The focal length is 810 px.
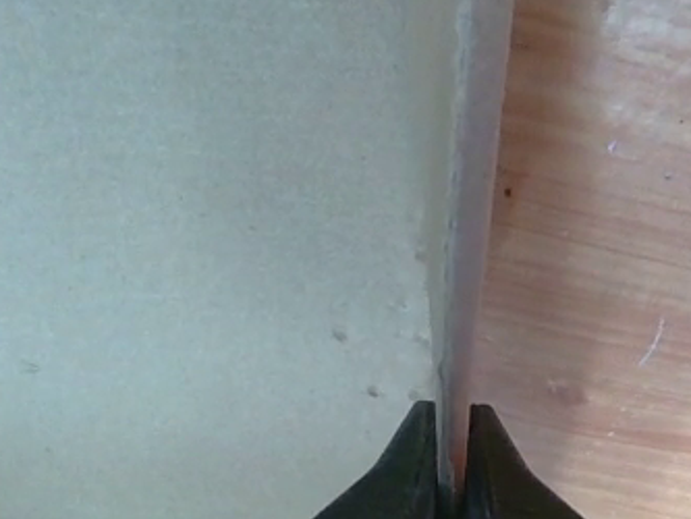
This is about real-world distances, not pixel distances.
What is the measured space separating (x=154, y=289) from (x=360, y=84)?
6.0 centimetres

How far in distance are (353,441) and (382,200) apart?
0.196 feet

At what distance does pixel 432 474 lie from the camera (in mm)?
108

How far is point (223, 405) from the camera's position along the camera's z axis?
18.0 centimetres

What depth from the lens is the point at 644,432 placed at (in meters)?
0.171

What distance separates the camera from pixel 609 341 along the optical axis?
0.161 meters

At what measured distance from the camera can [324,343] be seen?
0.552 ft

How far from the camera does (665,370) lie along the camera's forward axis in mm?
162

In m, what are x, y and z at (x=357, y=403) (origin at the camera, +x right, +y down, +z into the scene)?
(0.003, 0.031, 0.175)

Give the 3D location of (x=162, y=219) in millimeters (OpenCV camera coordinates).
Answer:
(-34, -7, 159)

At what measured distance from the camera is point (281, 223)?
15.6cm

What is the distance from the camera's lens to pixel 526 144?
5.65 inches

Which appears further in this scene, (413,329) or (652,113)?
(413,329)

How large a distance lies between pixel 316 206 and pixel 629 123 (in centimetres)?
5.9

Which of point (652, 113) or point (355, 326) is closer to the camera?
point (652, 113)

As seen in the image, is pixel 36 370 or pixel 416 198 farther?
pixel 36 370

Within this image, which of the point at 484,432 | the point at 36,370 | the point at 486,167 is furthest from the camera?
the point at 36,370

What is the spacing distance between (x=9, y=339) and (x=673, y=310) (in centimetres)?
13.7

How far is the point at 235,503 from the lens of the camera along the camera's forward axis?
19.4cm

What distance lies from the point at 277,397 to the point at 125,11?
82mm

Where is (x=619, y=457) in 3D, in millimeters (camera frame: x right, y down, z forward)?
(62, 45, 175)

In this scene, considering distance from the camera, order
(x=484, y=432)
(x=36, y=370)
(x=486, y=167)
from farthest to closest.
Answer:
(x=36, y=370) > (x=486, y=167) > (x=484, y=432)
